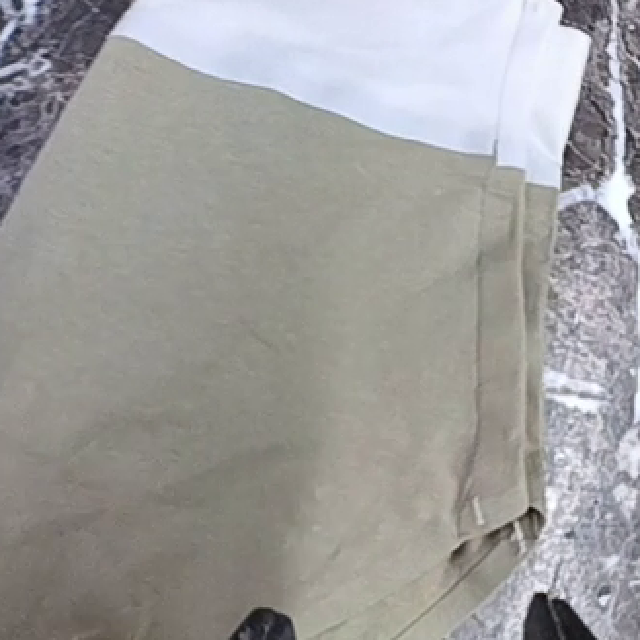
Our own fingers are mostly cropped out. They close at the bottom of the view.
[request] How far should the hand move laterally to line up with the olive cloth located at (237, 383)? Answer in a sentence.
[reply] The side-to-side move that centers the gripper on the olive cloth located at (237, 383) is 4.6 cm left.
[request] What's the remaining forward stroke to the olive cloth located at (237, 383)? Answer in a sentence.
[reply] Measured along the approach axis, the fingertips are short of the olive cloth located at (237, 383) by 8.8 cm.
